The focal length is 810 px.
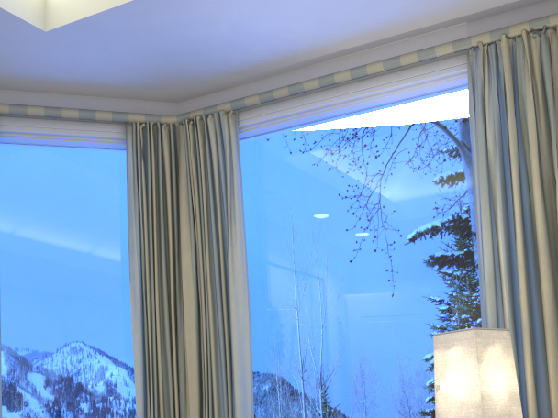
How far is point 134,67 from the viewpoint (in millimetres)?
3658

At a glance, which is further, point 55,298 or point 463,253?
point 55,298

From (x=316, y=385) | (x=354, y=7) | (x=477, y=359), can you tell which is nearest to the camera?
(x=477, y=359)

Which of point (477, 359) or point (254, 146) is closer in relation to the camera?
point (477, 359)

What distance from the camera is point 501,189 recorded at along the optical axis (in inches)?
122

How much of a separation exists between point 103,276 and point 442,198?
1.60 meters

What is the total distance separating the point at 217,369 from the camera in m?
3.61

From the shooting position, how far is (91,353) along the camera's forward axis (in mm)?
3690

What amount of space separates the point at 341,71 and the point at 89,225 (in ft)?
4.49

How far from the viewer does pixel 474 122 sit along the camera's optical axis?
3248 millimetres

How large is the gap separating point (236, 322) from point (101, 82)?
1.26 meters

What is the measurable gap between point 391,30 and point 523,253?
1.10m

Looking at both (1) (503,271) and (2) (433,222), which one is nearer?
(1) (503,271)

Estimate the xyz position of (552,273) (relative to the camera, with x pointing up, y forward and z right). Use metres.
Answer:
(-0.24, 2.94, 1.00)

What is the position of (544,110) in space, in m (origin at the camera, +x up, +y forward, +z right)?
(0.37, 3.11, 1.01)

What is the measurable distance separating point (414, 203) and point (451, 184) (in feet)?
0.57

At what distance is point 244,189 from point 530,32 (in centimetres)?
144

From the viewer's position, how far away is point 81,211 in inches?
152

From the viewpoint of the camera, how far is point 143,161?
3876mm

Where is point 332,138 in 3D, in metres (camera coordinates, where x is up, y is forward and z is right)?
(0.31, 3.69, 0.24)

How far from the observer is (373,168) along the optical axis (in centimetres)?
356

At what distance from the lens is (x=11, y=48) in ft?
11.3

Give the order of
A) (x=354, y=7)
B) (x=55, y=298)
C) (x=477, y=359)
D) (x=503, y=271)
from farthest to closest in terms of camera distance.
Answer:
(x=55, y=298) > (x=354, y=7) > (x=503, y=271) > (x=477, y=359)
